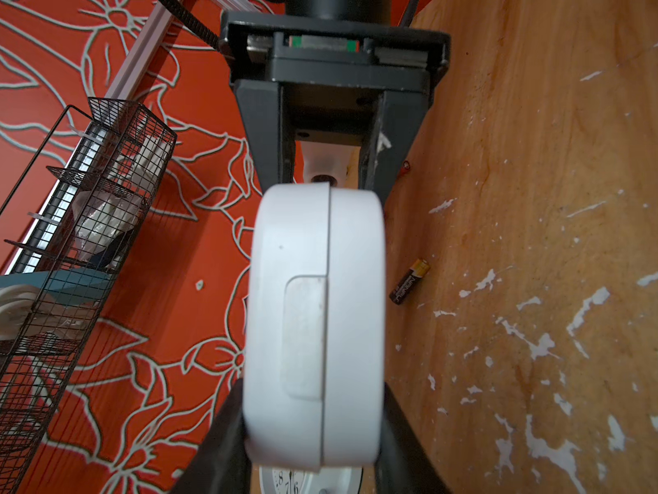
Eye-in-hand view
right shift needed to reach the black-and-gold AA battery? (Y/N)
Y
In gripper-forward terms, how far away is the black-and-gold AA battery from the tips (centimetres)?
approximately 15.8 centimetres
